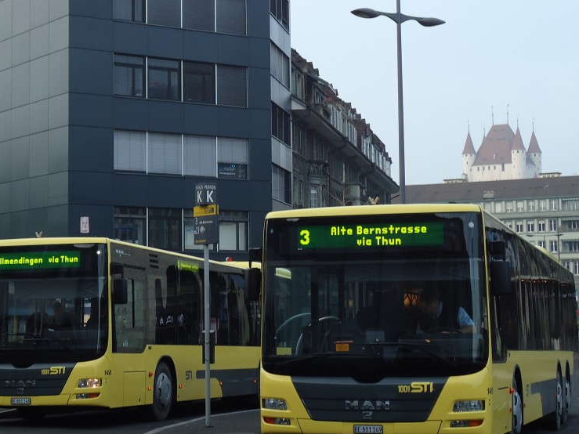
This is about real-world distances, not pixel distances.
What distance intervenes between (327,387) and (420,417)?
39.0 inches

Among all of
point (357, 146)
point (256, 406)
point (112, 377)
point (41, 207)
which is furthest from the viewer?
point (357, 146)

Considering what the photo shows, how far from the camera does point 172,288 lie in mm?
19747

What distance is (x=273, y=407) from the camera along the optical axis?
12.7 metres

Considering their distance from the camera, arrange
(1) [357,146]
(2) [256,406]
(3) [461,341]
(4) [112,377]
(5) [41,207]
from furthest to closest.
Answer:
1. (1) [357,146]
2. (5) [41,207]
3. (2) [256,406]
4. (4) [112,377]
5. (3) [461,341]

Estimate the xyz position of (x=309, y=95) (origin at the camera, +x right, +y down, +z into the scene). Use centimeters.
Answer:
(103, -612, 6014)

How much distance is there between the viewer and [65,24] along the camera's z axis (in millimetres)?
43762

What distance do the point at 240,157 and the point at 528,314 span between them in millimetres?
32427

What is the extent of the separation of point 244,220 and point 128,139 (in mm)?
5782

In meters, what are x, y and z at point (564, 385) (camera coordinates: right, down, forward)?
(4.34, 2.66, 19.23)

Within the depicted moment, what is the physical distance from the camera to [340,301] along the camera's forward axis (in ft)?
41.3

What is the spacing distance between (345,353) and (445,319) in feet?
3.57

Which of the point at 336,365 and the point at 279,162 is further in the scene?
the point at 279,162

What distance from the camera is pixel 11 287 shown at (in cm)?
1701

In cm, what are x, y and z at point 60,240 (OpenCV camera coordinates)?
(-331, 35, 1709)

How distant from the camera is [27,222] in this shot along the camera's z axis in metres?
45.5

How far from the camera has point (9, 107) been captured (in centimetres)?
4649

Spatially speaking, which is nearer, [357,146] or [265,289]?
[265,289]

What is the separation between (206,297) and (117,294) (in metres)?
1.30

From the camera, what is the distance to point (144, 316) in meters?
18.4

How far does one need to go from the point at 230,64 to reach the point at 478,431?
36.2 m

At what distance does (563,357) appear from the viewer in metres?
19.5

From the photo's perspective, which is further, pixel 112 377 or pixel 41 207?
pixel 41 207
